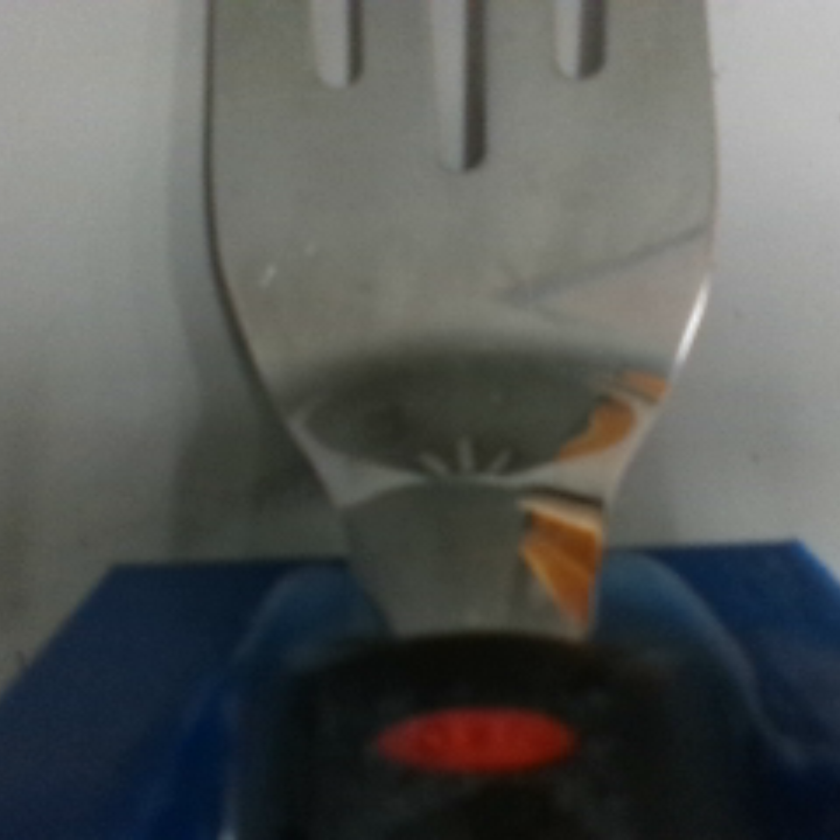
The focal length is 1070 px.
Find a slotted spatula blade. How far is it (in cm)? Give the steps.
Pixel: (456, 246)
Edge pixels: (236, 320), (701, 320)
Size in the image = 701 - 236 = 465 px
Physical size ≈ 3.7 cm
Distance = focal length · physical size / size in the image = 1070 · 3.7 / 465 = 8.5 cm
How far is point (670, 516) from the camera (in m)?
0.09
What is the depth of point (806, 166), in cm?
9.0
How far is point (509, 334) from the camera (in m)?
0.09
